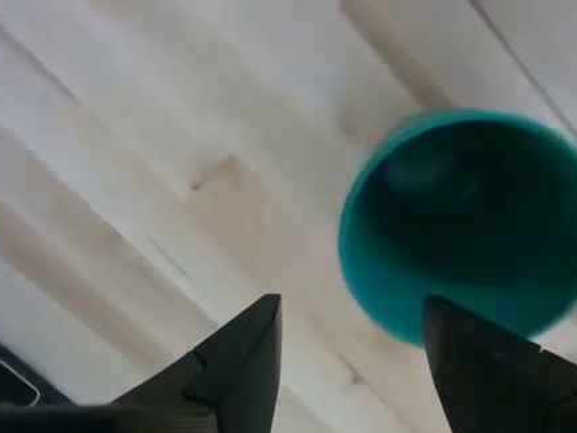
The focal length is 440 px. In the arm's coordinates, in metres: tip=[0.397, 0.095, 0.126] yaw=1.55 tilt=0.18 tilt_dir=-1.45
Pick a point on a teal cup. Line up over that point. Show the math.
Teal cup: at (426, 206)
Going straight down, the gripper lands at: (387, 186)
Gap right in the image ≈ 0.020 m
Gap up in the image ≈ -0.011 m
Image right, in the arm's axes = (cos(yaw), sin(yaw)) = (cos(1.55), sin(1.55)) = (0.021, 1.000)
Image up, in the arm's axes = (-sin(yaw), cos(yaw)) = (-1.000, 0.021)
Move = gap right × image right + gap up × image up = 0.020 × (0.021, 1.000) + (-0.011) × (-1.000, 0.021) = (0.011, 0.020) m
Goal = tip + move = (0.397, 0.095) + (0.011, 0.020) = (0.408, 0.115) m
Length of the move = √(0.011² + 0.020²) = 0.023 m
Lined up to begin with (within 0.02 m)? 0.023 ≥ 0.02, so no
